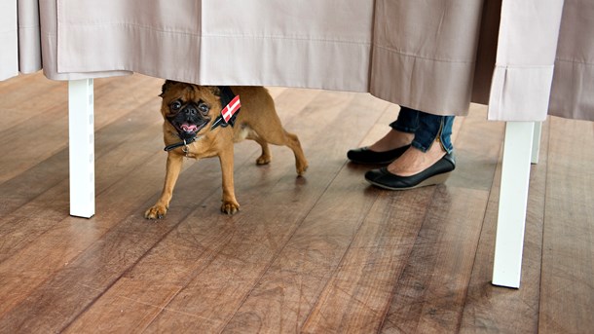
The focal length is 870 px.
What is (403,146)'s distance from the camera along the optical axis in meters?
2.51

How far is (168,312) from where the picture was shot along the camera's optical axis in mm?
1638

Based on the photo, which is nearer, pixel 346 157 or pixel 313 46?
pixel 313 46

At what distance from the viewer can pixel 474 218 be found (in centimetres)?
213

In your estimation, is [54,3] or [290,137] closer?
[54,3]

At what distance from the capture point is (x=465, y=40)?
5.21 ft

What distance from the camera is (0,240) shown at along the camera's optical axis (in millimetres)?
1909

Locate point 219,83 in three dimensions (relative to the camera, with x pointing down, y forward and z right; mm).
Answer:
(-173, 1800, -160)

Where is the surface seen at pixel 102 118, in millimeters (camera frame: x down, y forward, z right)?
(-157, 2818, -627)

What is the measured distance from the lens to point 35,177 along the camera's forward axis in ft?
7.47

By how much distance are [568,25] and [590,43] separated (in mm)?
52

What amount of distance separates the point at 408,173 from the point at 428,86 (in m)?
0.67

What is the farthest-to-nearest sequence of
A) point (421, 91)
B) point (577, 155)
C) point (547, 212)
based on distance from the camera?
point (577, 155)
point (547, 212)
point (421, 91)

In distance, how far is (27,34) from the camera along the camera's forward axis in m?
1.83

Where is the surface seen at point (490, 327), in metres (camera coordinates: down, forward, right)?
(0.30, 1.64, 0.36)

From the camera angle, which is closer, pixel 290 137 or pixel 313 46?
pixel 313 46

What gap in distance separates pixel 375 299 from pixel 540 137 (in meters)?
1.30

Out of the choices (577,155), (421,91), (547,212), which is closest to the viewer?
(421,91)

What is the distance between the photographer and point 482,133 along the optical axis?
2.81m

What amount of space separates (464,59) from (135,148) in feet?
4.01

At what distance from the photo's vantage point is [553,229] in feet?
6.84

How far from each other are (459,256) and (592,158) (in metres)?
0.91

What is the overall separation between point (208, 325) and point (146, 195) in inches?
26.6
